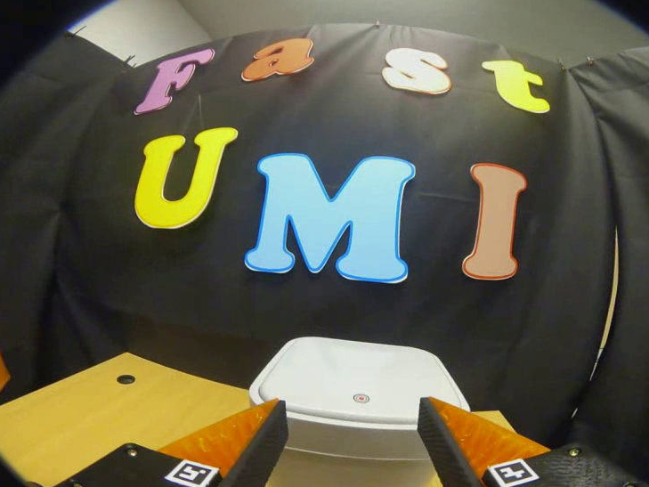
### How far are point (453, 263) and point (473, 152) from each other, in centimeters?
31 cm

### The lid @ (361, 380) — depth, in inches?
10 in

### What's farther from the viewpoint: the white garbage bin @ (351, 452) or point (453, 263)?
Point (453, 263)

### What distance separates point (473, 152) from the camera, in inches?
23 in

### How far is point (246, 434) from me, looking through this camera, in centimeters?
9 cm

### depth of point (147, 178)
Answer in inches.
26 in

